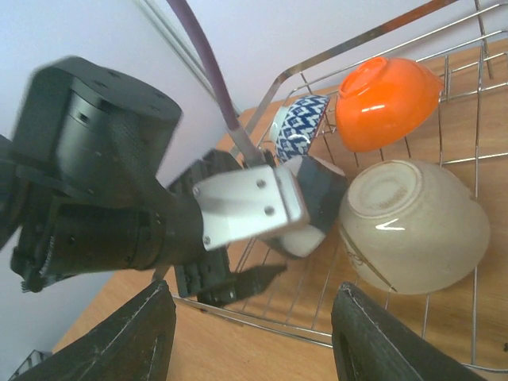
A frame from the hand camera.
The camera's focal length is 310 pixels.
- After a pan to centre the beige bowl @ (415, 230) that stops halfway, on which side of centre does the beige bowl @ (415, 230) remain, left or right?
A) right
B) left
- A
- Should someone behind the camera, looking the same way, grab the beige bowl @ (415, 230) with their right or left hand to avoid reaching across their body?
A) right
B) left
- A
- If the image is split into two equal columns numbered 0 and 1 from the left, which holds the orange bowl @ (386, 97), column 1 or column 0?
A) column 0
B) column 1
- B
